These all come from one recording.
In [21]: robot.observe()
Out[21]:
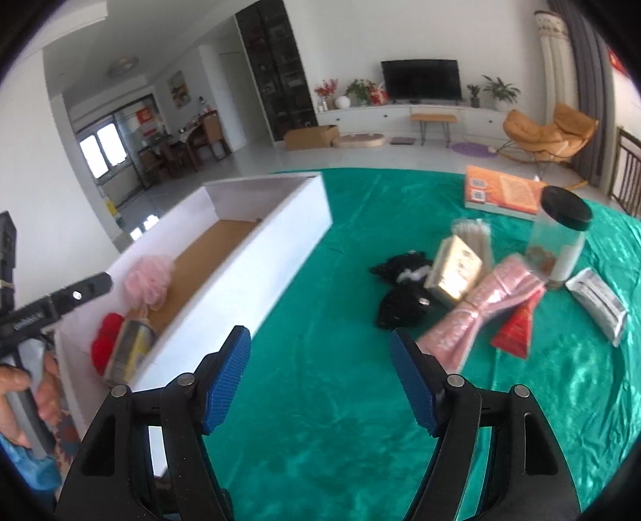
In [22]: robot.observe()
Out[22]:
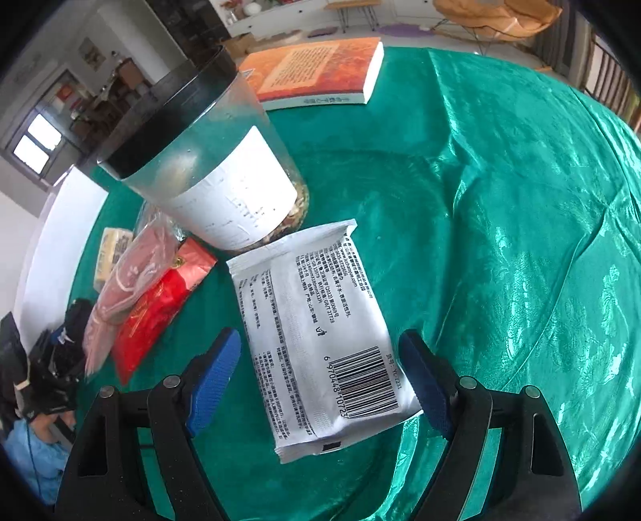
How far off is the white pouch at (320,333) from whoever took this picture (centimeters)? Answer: 12.3 cm.
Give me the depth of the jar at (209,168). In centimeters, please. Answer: 9.4 cm.
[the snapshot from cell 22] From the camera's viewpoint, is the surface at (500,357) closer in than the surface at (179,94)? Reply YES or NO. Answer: NO.
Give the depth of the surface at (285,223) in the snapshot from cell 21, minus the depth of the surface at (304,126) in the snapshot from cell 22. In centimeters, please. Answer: 10.2 cm.
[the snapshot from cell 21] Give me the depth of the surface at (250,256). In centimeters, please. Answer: 25.6 cm.
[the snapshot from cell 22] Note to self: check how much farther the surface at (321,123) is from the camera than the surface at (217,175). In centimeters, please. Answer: 10.0 cm.
